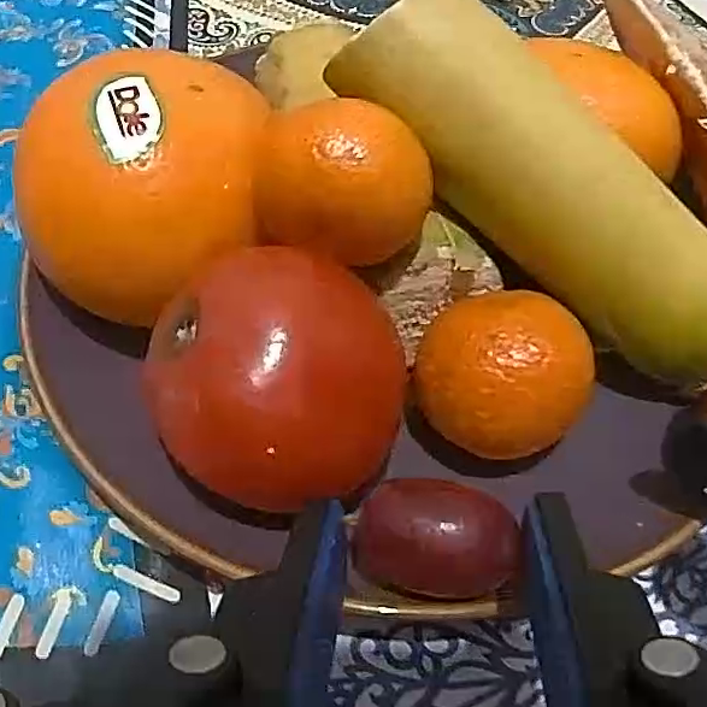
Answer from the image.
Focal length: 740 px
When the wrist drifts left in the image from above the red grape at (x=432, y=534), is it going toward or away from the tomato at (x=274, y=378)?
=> toward
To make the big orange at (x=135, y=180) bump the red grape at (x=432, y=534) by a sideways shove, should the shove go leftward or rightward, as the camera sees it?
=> rightward
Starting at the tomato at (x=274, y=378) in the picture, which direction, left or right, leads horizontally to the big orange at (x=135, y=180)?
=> left
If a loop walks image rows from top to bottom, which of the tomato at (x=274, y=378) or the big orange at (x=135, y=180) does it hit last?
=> the tomato
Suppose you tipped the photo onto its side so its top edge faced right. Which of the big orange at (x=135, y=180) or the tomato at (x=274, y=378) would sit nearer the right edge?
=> the big orange
